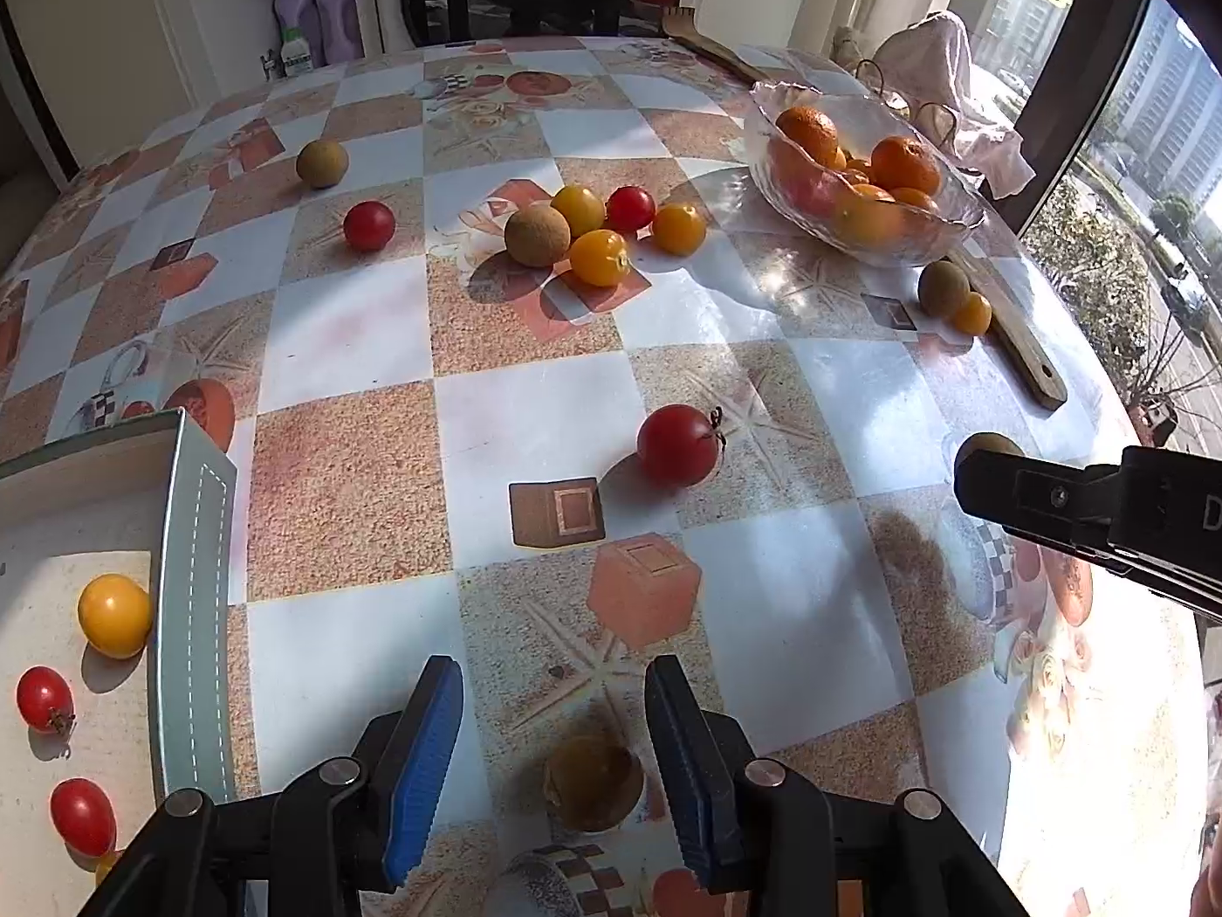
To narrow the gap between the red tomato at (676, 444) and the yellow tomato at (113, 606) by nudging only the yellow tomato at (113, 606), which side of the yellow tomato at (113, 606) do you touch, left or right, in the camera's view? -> left
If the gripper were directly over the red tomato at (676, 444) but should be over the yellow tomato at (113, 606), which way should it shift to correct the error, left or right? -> left
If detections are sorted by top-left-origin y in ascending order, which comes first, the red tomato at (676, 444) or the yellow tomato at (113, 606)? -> the red tomato
